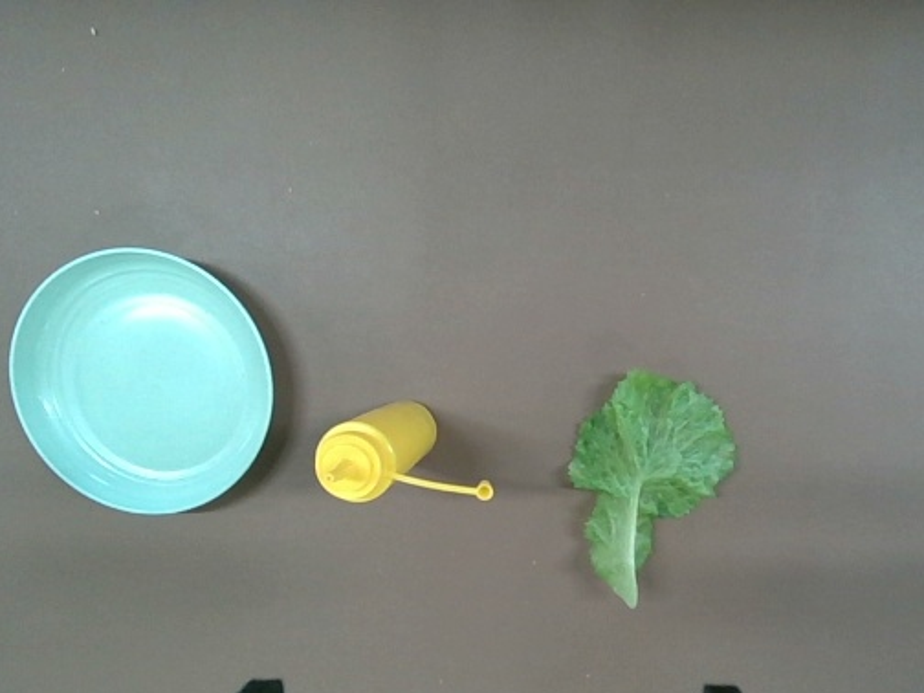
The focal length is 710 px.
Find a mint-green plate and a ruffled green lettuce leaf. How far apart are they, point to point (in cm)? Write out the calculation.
Mint-green plate: at (140, 380), depth ≈ 54.3 cm
Ruffled green lettuce leaf: at (648, 459), depth ≈ 52.8 cm
Gap in the image plane ≈ 39.3 cm
Depth gap = 54.3 - 52.8 = 1.5 cm
Straight-line distance = √(gap in the image plane² + depth gap²) = √(39.3² + 1.5²) = 39.3 cm
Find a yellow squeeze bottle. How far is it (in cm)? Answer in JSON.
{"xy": [376, 451], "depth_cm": 40.2}
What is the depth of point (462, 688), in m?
0.59
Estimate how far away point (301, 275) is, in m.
0.53
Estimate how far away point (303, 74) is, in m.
0.51
